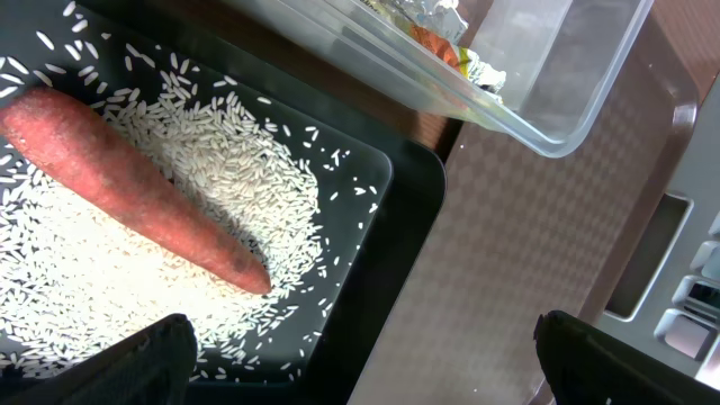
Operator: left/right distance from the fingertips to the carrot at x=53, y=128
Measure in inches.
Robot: 4.2 to the left
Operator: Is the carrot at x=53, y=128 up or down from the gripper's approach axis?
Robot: up
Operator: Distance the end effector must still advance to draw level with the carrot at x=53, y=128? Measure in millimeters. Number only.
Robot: 52
